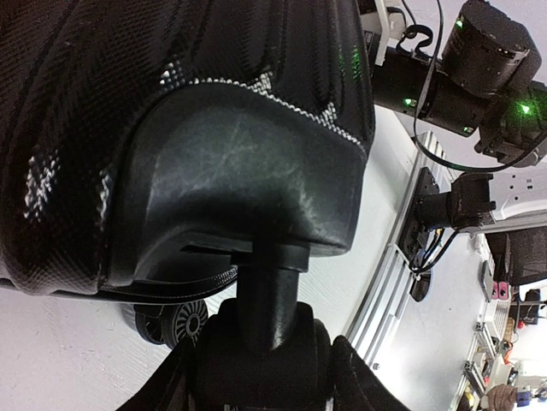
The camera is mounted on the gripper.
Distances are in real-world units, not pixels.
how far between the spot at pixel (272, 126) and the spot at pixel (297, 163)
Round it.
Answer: 0.01 m
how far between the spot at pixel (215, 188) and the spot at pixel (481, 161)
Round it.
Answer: 0.67 m
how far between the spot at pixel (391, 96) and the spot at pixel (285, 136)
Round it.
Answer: 0.20 m
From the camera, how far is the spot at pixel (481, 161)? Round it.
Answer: 0.52 m
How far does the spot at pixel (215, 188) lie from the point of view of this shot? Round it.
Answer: 0.06 m
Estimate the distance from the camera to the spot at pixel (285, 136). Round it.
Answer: 0.06 m
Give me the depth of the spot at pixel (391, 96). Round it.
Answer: 0.22 m
